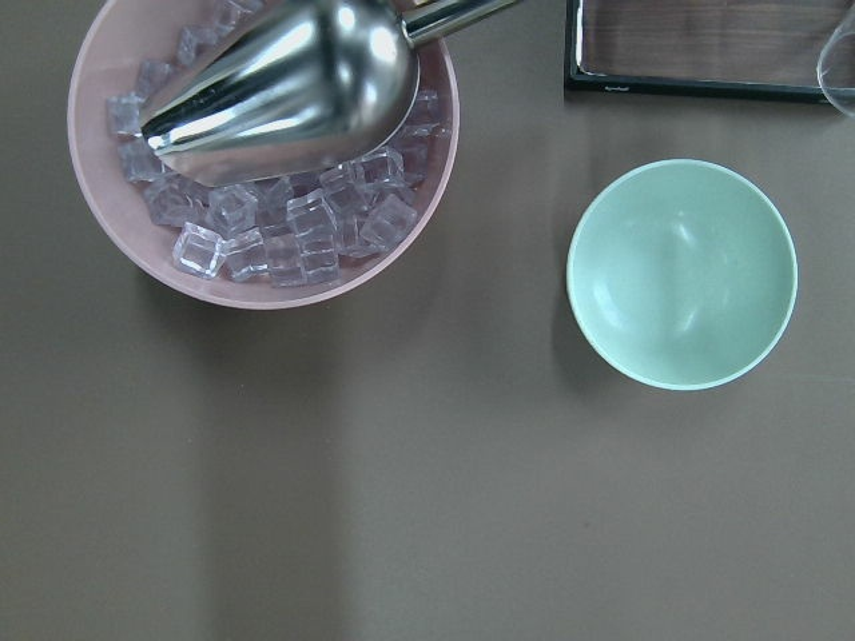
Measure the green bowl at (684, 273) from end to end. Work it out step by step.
Real span ≈ 13.4 cm
Endpoints: (681, 159), (681, 389)
Apparent span = 389 - 159 = 230 px
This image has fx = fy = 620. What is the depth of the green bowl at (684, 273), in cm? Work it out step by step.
Distance from the camera = focal length · real span / apparent span = 620 · 13.4 / 230 = 36.1 cm
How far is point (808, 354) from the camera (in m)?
0.411
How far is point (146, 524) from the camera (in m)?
0.398
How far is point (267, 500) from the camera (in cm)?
40.0
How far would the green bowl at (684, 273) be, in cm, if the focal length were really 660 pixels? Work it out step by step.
Distance from the camera = focal length · real span / apparent span = 660 · 13.4 / 230 = 38.5 cm
